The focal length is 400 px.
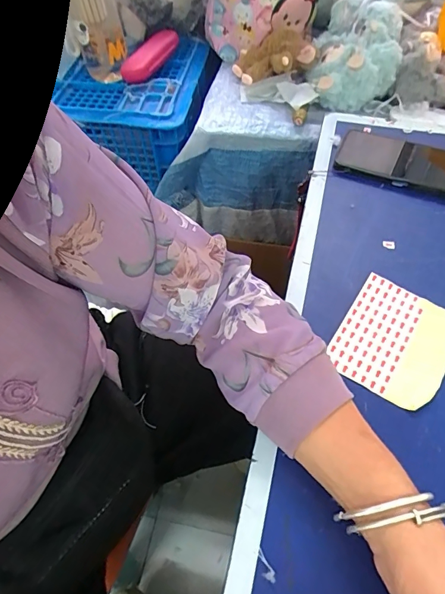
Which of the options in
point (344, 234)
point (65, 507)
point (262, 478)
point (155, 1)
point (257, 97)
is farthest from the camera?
point (155, 1)

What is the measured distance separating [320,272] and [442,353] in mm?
340

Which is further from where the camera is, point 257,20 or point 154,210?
point 257,20

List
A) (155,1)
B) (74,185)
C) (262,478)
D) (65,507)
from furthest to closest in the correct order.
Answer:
(155,1) > (65,507) > (262,478) > (74,185)

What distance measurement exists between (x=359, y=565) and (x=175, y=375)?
10.83 inches

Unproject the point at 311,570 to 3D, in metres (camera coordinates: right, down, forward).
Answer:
(0.063, 0.194, 0.284)

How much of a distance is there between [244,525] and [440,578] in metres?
0.14

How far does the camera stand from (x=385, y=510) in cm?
25.1

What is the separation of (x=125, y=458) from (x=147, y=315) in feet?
0.54

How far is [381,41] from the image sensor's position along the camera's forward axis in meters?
0.58

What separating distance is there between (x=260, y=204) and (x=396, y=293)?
1.148 feet

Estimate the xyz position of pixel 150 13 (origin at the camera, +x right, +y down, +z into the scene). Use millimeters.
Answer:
(-125, -490, 693)

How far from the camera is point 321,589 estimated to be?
0.28 m

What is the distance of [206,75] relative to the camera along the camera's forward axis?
0.72 m

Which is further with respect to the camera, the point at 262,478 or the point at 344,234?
the point at 344,234

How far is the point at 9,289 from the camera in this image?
23.9 cm

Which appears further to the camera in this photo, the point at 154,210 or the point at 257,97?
the point at 257,97

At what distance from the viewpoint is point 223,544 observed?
0.76 metres

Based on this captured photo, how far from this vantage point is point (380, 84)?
601 mm

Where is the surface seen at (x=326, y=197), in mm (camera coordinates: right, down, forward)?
(128, -122, 490)

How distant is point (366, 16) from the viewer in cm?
59.8

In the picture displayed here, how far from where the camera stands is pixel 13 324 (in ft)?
0.81

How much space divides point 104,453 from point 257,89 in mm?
567
